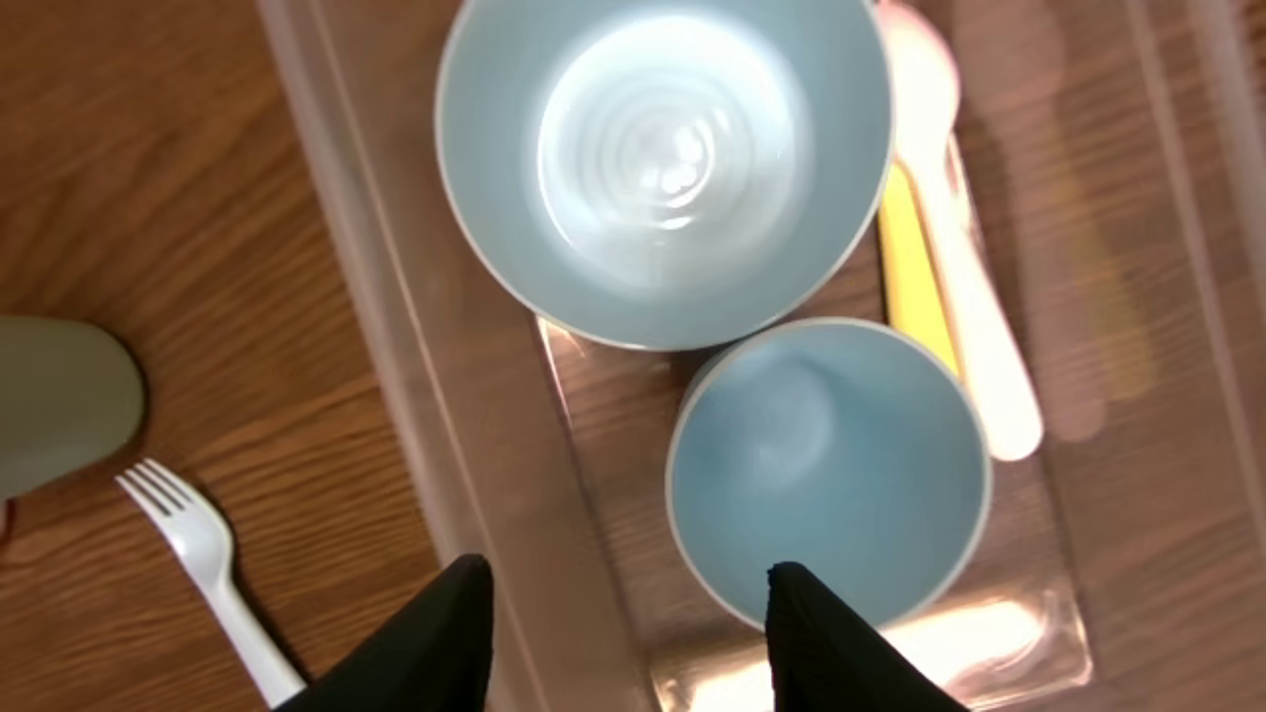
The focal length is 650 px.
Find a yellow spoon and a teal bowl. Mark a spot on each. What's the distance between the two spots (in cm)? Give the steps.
Yellow spoon: at (916, 309), depth ~ 21.9 cm
Teal bowl: at (665, 129), depth ~ 21.5 cm
Difference across the image ~ 10.5 cm
Depth difference = 21.9 - 21.5 = 0.4 cm
Total distance = sqrt(difference across the image**2 + depth difference**2) = sqrt(10.5**2 + 0.4**2) = 10.5 cm
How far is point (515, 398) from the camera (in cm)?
24.4
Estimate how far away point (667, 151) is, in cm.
21.5
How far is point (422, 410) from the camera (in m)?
0.248
